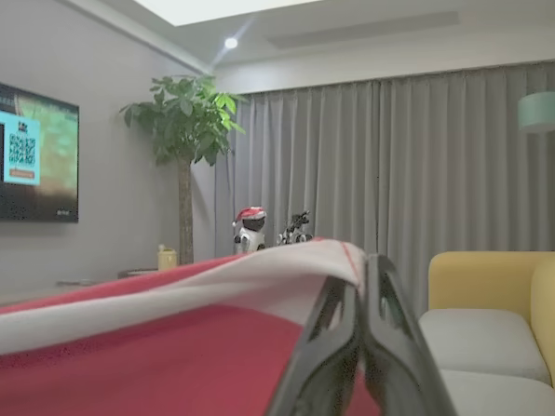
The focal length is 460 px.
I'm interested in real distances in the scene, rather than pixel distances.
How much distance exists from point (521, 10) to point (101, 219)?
322.6 centimetres

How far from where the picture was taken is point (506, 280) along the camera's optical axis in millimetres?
2432

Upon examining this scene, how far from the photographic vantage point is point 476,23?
3.35 meters

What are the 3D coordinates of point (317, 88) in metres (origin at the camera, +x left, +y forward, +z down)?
(-0.350, 4.042, -1.029)

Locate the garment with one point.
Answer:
[40,382]

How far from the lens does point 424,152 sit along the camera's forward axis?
3.60 meters

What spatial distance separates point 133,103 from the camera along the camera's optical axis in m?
3.52

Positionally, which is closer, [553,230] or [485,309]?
[485,309]

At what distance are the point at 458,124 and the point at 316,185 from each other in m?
1.29

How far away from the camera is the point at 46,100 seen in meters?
2.88

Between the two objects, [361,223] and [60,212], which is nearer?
[60,212]

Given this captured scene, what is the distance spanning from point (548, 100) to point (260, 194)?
245.6 cm

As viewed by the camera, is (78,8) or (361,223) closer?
(78,8)

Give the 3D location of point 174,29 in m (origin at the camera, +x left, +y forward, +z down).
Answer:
(0.785, 3.868, -1.397)

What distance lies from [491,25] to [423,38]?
1.724 feet

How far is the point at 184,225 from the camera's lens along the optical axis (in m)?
3.77

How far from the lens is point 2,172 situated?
262.6 centimetres

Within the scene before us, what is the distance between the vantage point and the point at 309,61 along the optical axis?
404.4 cm
